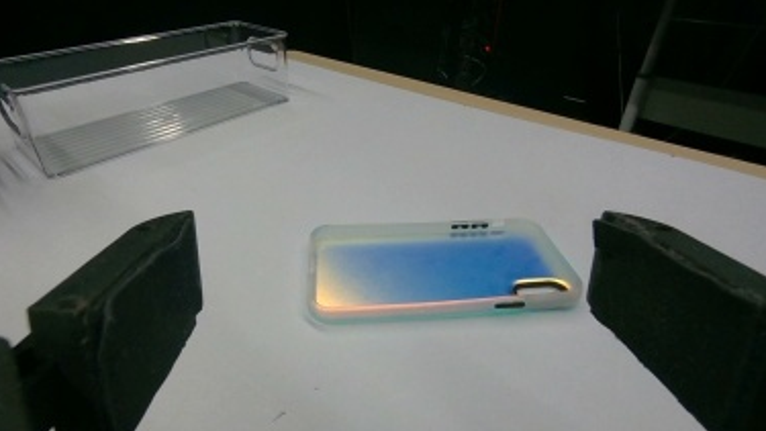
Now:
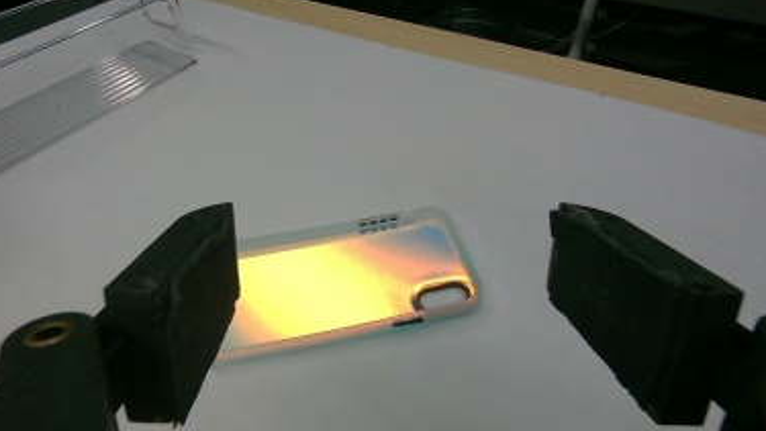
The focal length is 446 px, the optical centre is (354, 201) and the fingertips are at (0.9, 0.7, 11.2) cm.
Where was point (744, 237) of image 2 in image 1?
out of view
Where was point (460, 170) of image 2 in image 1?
[545, 196]
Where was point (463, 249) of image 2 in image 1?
[557, 255]
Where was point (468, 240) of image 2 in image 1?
[560, 248]
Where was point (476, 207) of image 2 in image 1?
[564, 225]
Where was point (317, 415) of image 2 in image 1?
[421, 375]
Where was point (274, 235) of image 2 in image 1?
[368, 226]
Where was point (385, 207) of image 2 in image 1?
[474, 215]
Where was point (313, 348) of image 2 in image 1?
[414, 318]
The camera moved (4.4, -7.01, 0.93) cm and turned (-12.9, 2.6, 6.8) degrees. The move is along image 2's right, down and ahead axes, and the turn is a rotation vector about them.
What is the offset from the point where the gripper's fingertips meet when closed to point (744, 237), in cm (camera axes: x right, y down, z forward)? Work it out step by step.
In image 1: out of view, so can't triangulate
Depth by eye: about 25.5 cm
Right of the camera: about 22.6 cm
Down from the camera: about 2.1 cm
Offset = (right, down, depth) - fingertips = (22.6, 2.1, 25.5) - (0.9, 0.7, 11.2) = (21.7, 1.4, 14.3) cm
Would closing now pinch that exact spot? no
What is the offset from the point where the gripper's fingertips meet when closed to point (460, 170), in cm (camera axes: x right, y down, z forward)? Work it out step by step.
In image 1: (545, 196)
Lens distortion: small
With the camera's turn undone = (545, 196) rotated by (12.9, -2.6, -6.8) degrees = (519, 73)
Shift in y = 73 - 170 = -97 px
Pixels from centre = 73 - 201 = -128 px
Depth = (focal length * move down - pixels from centre * move ahead) / shift = (446 * (-7.01) - (-128) * 0.93) / (-97) = (-3126.46 - (-119.04)) / (-97) = -3007.42 / (-97) = 31.0 cm
Right of the camera = (x - centre x) * depth / focal length = (460 - 354) * 31.0 / 446 = 7.4 cm
Down from the camera = (y - centre y) * depth / focal length = (170 - 201) * 31.0 / 446 = -2.2 cm
Offset = (right, down, depth) - fingertips = (7.4, -2.2, 31.0) - (0.9, 0.7, 11.2) = (6.5, -2.9, 19.8) cm
Would closing now pinch that exact spot? no
